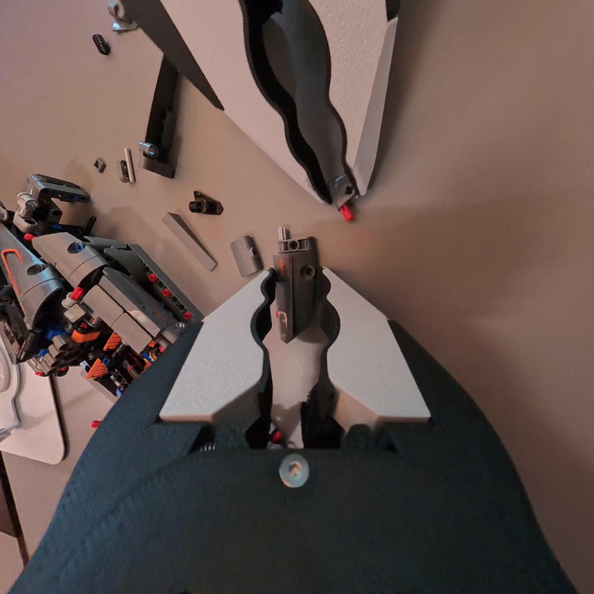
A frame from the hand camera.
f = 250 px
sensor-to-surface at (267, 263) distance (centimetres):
16.4
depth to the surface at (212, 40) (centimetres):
8.5
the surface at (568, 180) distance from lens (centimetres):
11.2
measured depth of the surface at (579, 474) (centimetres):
12.7
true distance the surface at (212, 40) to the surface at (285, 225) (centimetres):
8.6
